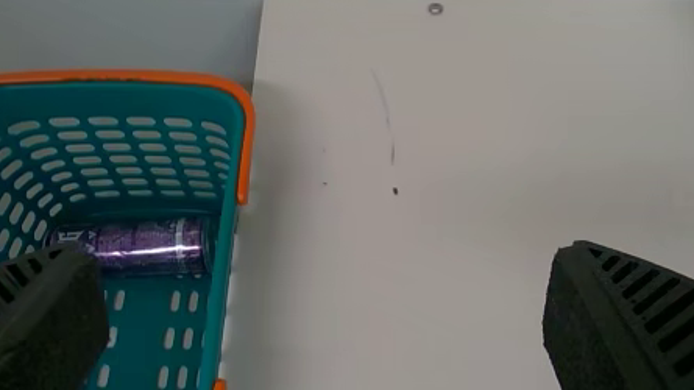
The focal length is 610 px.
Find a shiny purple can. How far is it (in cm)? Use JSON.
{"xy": [178, 245], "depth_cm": 56.4}
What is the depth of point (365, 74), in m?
0.561
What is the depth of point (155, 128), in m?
0.543
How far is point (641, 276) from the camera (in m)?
0.097
